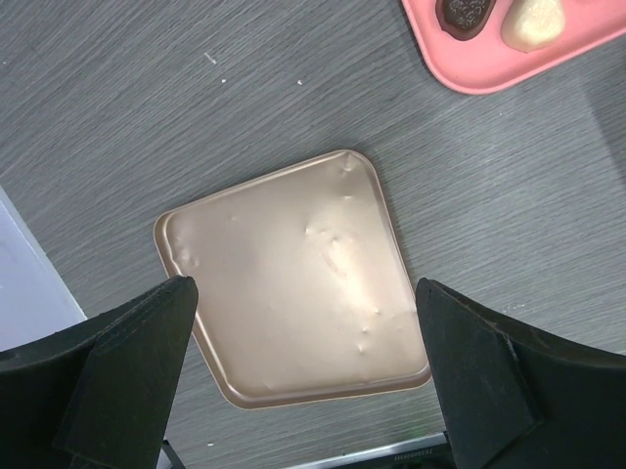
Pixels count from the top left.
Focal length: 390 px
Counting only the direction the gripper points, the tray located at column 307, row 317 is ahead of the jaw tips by 64 millimeters.
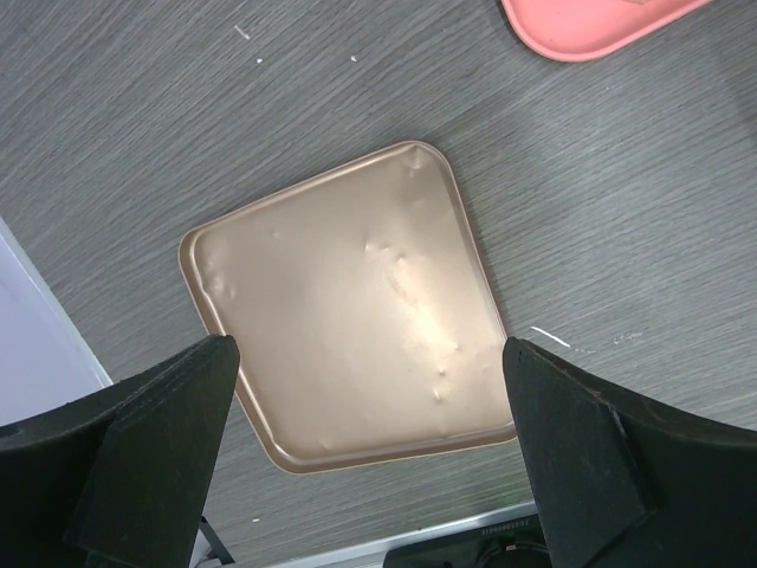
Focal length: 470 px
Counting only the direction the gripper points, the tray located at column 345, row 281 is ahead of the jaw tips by 103 millimeters.
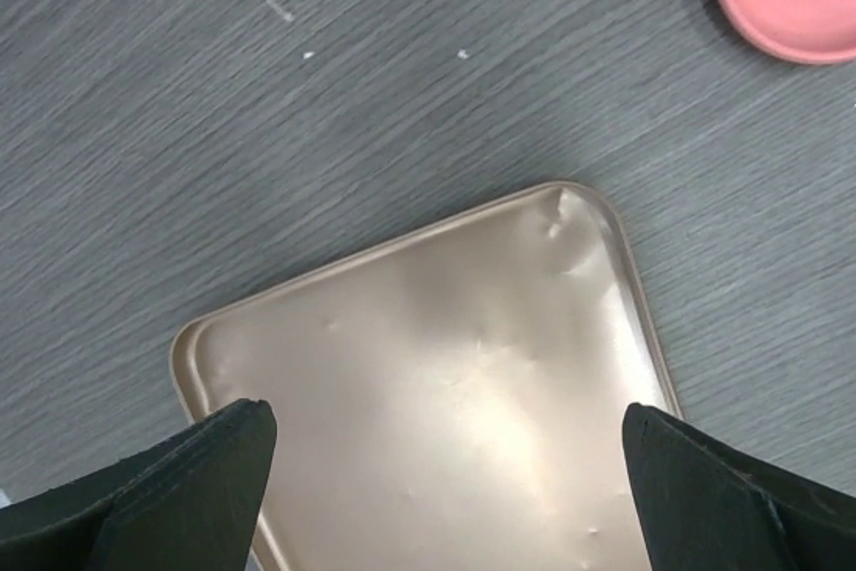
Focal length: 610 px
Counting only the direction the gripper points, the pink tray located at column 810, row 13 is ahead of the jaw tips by 113 millimeters.
